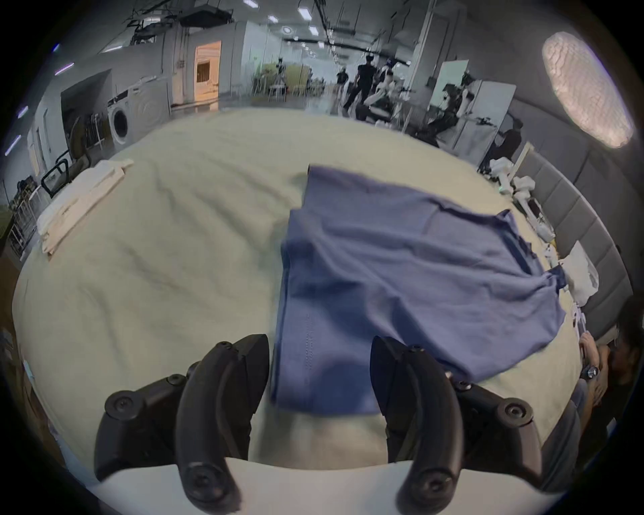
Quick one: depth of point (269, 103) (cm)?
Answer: 353.0 cm
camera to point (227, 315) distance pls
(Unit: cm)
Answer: 12.6 cm
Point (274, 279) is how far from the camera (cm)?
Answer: 15.2 cm
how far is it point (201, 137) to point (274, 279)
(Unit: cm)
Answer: 46.4 cm
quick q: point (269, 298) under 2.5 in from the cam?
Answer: no
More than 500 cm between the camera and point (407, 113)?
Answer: no
